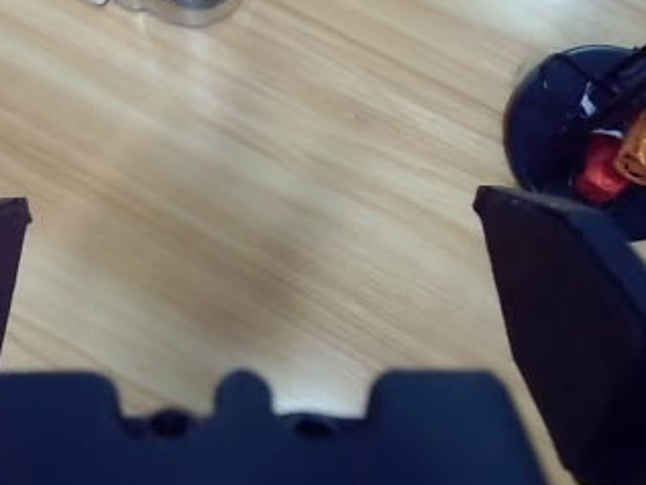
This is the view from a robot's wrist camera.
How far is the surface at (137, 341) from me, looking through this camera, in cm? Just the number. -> 30.0
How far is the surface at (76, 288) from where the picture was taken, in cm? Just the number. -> 30.0
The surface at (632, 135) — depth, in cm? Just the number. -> 28.7
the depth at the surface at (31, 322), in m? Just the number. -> 0.294
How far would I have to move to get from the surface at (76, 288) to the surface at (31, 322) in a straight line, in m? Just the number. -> 0.028
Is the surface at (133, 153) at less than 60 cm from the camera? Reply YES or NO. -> YES.
